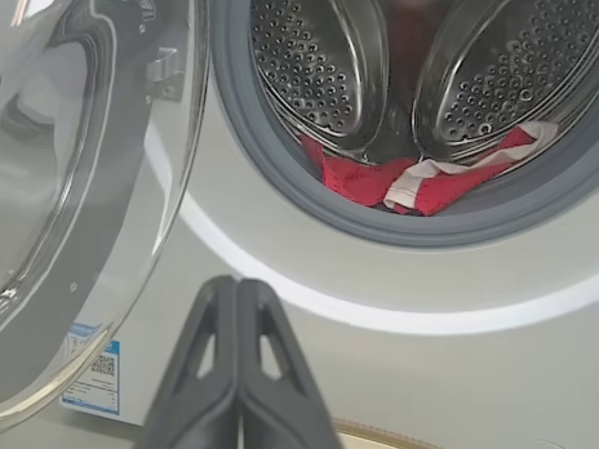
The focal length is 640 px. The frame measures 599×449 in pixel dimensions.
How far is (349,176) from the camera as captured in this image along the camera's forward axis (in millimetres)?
498

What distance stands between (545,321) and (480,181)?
112 millimetres

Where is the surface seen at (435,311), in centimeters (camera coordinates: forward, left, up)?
(51.1, -10.5, -6.8)

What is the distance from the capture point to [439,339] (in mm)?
504

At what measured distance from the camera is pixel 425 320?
0.510 meters

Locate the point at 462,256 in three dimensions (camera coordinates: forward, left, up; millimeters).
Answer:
(490, -120, -24)

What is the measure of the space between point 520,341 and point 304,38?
343 millimetres

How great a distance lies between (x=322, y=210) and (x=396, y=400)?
6.89 inches

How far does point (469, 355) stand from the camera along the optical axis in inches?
20.00

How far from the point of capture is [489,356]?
1.663 feet

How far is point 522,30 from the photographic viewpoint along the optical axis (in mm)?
625

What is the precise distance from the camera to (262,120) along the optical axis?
457 millimetres

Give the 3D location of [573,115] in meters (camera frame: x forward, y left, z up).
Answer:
(0.456, -0.189, 0.075)

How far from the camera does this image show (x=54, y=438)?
0.602 meters

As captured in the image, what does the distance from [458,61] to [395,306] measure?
276 mm

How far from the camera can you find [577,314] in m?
0.480
